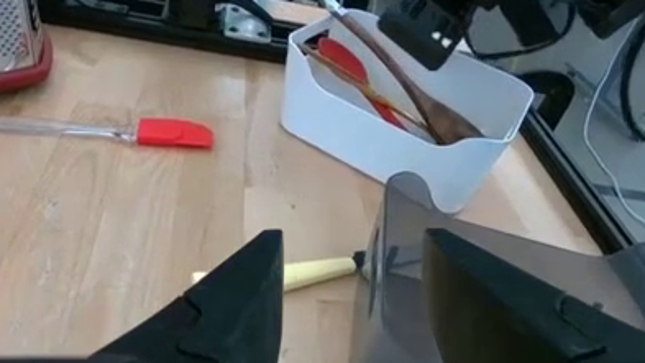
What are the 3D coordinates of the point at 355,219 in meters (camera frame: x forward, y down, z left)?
(0.405, 0.028, -0.024)

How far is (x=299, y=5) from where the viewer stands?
0.694 m

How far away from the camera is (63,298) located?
0.290 meters

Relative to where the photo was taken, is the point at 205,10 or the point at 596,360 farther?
the point at 205,10

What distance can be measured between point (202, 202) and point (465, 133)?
250 mm

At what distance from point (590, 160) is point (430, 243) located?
2580 mm

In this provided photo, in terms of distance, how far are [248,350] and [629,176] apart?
8.740 ft

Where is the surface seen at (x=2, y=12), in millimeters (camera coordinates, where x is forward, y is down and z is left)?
(384, -127, 240)

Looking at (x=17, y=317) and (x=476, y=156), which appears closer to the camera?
(x=17, y=317)

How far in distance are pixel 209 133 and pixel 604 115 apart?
288.9 cm

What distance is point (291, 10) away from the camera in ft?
2.183

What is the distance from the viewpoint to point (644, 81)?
3404 mm

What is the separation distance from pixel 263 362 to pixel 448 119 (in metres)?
0.440

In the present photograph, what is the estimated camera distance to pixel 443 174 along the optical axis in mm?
426

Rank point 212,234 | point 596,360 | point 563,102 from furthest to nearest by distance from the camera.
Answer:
point 563,102 → point 212,234 → point 596,360

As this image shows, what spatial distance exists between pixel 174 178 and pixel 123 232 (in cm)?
6.4

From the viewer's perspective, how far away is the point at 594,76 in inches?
126.24

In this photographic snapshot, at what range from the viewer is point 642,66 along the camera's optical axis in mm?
3575

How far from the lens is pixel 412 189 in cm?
32.3

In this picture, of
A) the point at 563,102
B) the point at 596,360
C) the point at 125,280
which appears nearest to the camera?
the point at 596,360

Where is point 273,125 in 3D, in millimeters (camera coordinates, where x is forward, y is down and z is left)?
(475, -50, 44)

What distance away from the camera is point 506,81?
48.1 cm

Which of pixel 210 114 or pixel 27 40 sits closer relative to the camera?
pixel 27 40
